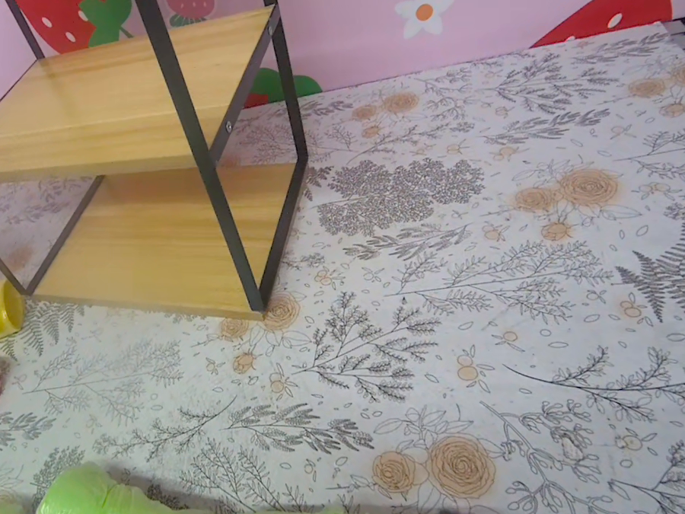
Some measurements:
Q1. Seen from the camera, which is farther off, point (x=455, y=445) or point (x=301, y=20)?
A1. point (x=301, y=20)

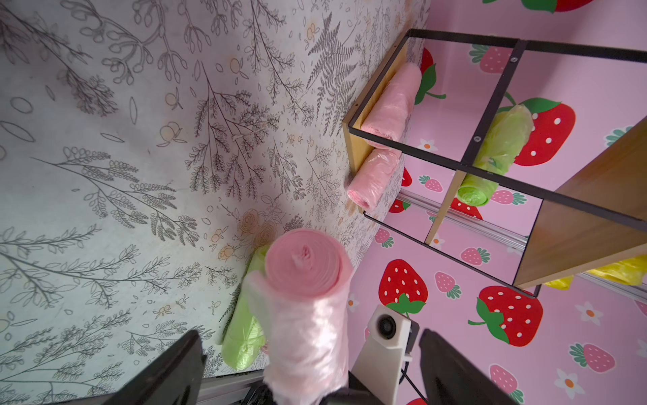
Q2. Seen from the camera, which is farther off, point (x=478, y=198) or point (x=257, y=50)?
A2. point (x=478, y=198)

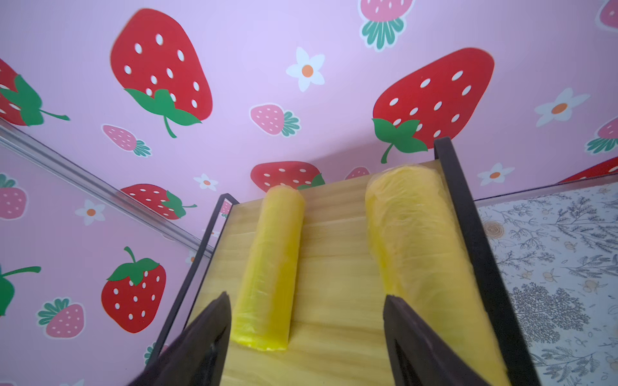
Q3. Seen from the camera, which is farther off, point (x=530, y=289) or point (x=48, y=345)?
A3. point (x=48, y=345)

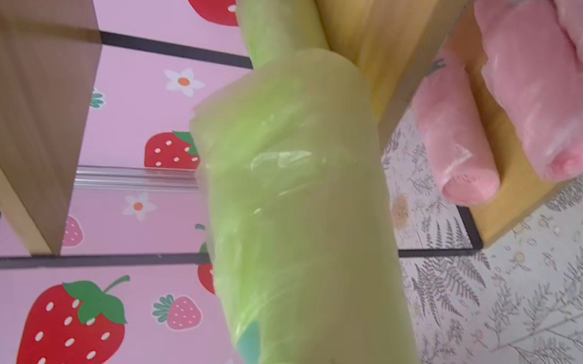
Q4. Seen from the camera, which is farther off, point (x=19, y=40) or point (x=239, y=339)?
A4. point (x=19, y=40)

